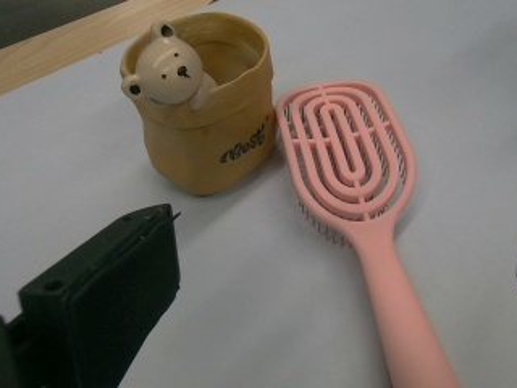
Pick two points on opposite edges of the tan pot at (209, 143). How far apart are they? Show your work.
Physical size ~ 7.1 cm
Opposite edges: (136, 108), (270, 100)
Apparent size = sqrt((270 - 136)**2 + (108 - 100)**2) = 134 px
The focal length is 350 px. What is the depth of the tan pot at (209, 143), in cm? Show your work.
Depth = focal length * physical size / apparent size = 350 * 7.1 / 134 = 18.5 cm
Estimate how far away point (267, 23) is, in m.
0.332
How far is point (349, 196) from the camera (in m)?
0.196
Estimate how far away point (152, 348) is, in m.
0.176
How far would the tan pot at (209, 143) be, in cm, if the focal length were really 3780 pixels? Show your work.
Depth = focal length * physical size / apparent size = 3780 * 7.1 / 134 = 200.3 cm
